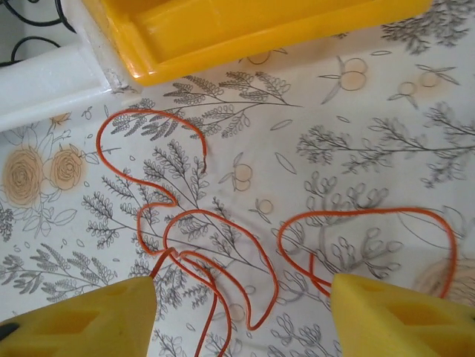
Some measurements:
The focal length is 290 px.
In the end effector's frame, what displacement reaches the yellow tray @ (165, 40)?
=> 0.031 m left; 0.073 m up; 0.060 m forward
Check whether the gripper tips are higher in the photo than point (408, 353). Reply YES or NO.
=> YES
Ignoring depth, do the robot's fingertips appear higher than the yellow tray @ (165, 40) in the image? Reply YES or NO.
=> NO
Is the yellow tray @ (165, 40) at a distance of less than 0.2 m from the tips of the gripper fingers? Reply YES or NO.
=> YES
